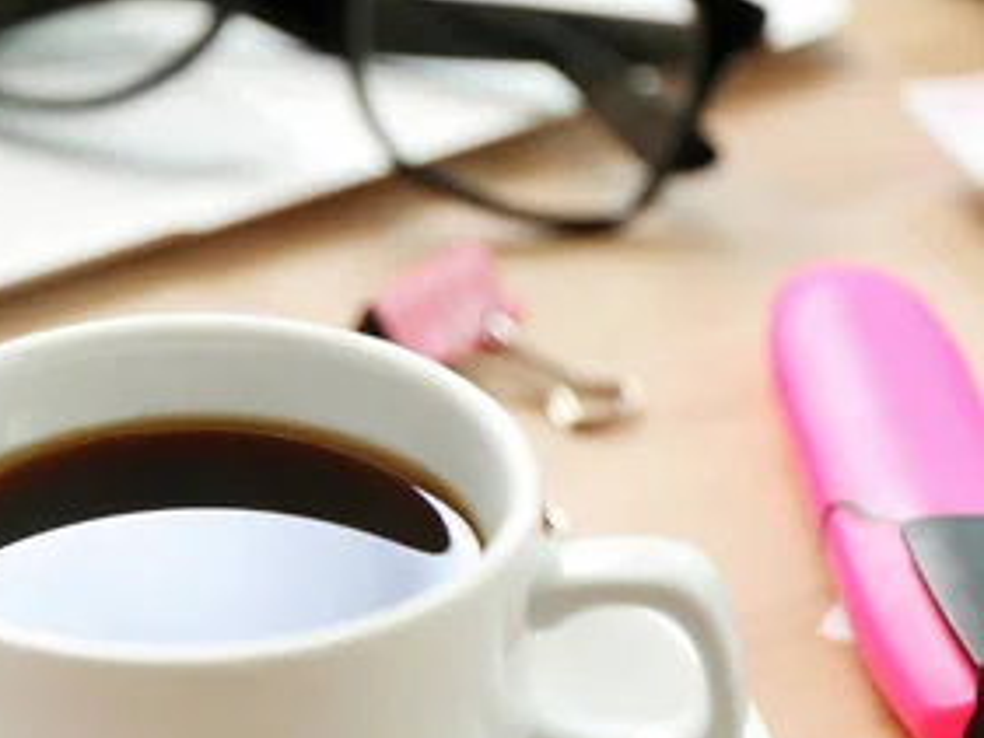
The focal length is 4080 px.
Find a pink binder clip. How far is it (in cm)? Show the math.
Pixel: (492, 323)
Edge pixels: (393, 281), (632, 417)
Size in the image = sqrt((632 - 393)^2 + (417 - 281)^2) = 275 px
Physical size ≈ 4.2 cm
Distance = focal length * physical size / size in the image = 4080 * 4.2 / 275 = 62.3 cm
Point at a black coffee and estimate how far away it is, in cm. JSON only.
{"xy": [190, 540], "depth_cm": 50.2}
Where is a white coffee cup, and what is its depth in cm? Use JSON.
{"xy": [236, 736], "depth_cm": 45.9}
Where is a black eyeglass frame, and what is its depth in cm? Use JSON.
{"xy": [316, 1], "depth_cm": 70.3}
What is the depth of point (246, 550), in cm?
50.1
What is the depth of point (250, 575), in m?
0.497
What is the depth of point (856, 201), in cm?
67.2
